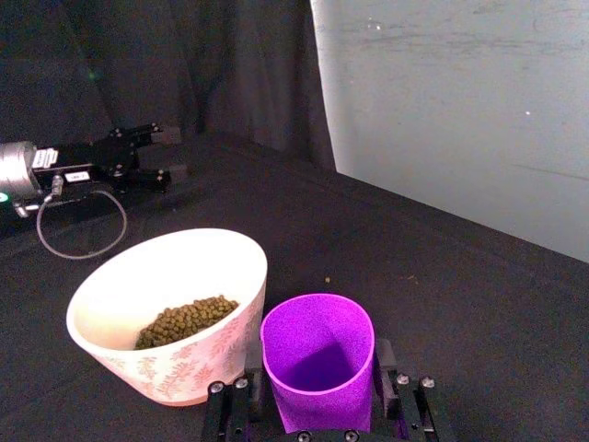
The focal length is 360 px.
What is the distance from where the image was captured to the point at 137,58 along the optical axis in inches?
30.12

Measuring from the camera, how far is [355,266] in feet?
1.20

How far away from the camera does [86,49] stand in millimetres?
713

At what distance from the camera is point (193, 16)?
787mm

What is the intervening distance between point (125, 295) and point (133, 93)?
2.124 ft

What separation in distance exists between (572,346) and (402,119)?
2.038 ft

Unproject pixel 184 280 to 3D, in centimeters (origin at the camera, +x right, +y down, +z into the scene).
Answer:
(-9.4, 5.1, 31.3)

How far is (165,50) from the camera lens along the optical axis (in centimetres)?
78.6

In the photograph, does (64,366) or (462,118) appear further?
(462,118)

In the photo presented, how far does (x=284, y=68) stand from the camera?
88.4 cm

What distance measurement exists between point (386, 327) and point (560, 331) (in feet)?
0.41

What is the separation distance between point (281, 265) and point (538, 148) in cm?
49.2

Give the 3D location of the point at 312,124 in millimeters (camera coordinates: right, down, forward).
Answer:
(45, -235, 880)

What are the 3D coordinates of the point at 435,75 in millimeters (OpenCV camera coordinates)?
(271, -281, 689)

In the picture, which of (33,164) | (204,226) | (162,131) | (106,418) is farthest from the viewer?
(204,226)

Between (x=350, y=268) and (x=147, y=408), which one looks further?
(x=350, y=268)

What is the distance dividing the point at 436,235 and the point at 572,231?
37.8 centimetres

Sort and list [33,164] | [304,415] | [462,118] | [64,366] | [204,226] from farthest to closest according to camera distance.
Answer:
[462,118], [204,226], [33,164], [64,366], [304,415]

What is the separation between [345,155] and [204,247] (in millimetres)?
758

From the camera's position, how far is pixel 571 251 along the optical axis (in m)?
0.61

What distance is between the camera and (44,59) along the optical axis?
2.252ft

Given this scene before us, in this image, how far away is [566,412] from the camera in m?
0.22

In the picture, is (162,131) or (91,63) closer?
(162,131)
